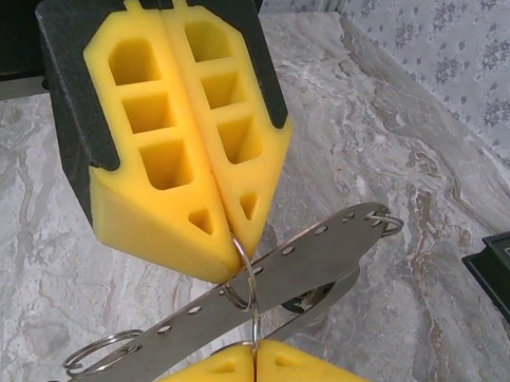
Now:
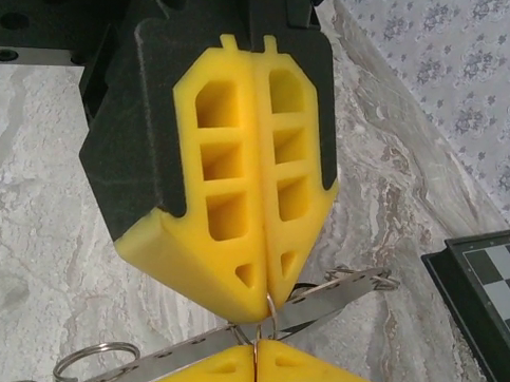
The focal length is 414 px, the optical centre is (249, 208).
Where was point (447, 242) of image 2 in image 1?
[485, 240]
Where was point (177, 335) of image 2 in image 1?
hidden
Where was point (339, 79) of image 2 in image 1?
[353, 93]
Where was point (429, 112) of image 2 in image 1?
[454, 110]
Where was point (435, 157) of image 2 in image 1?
[466, 155]
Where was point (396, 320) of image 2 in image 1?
[441, 328]
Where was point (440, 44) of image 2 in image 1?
[453, 42]
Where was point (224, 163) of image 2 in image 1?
moved
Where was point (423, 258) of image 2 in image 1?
[464, 260]
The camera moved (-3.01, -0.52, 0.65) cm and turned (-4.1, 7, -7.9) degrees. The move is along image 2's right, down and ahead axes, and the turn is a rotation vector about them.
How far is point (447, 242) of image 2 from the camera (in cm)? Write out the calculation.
Match in image 1: (485, 240)
Lens distortion: small
Without the rotation = (485, 240) rotated by (4.1, -7, 7.9) degrees = (417, 236)
Shift in x = 417 - 447 = -30 px
Pixels from centre = 417 - 249 = 168 px
Depth = (focal length * move right - pixels from centre * move ahead) / shift = (414 * (-3.01) - 168 * 0.65) / (-30) = (-1246.14 - 109.2) / (-30) = -1355.34 / (-30) = 45.2 cm
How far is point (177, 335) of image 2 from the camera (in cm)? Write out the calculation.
Match in image 1: hidden, so can't triangulate
Estimated depth: about 33.7 cm
